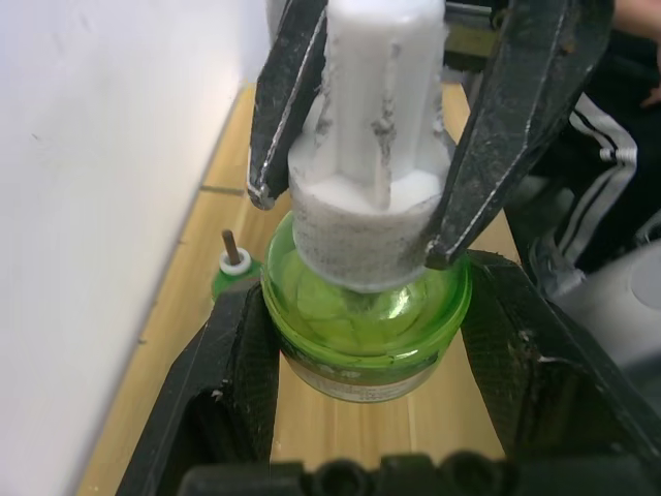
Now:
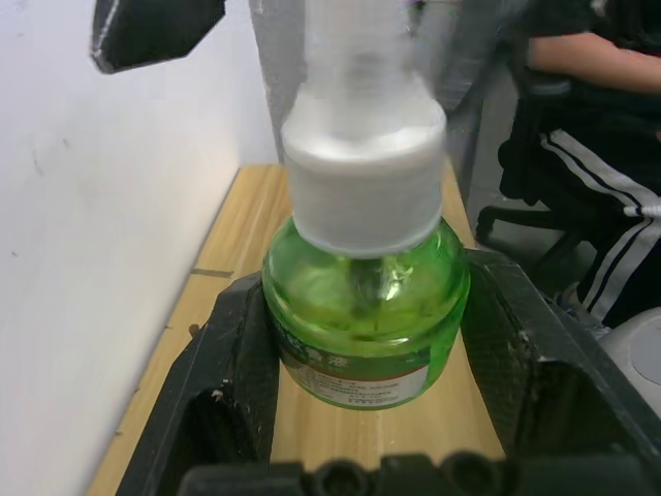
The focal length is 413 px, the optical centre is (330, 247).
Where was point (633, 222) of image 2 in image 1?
[606, 166]
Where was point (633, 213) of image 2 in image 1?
[607, 156]
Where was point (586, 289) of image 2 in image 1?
[561, 233]
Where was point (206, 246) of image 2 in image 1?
[212, 166]
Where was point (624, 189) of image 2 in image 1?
[605, 131]
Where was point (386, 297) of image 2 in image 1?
moved
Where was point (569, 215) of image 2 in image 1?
[551, 158]
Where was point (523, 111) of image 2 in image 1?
hidden
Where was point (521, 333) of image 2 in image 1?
on the gripper
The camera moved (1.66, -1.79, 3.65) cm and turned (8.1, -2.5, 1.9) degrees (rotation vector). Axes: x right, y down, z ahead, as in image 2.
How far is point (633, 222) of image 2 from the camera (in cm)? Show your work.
In image 1: (606, 166)
Lens distortion: small
With the camera's turn undone = (606, 166) rotated by (-8.1, 2.5, -1.9) degrees = (625, 214)
Disparity in x = 625 − 633 = -8 px, too small to triangulate
Depth ≈ 72.0 cm
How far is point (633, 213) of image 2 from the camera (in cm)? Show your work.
In image 1: (607, 156)
Lens distortion: small
With the camera's turn undone = (607, 156) rotated by (-8.1, 2.5, -1.9) degrees = (625, 205)
Disparity in x = 625 − 633 = -8 px, too small to triangulate
Depth ≈ 70.7 cm
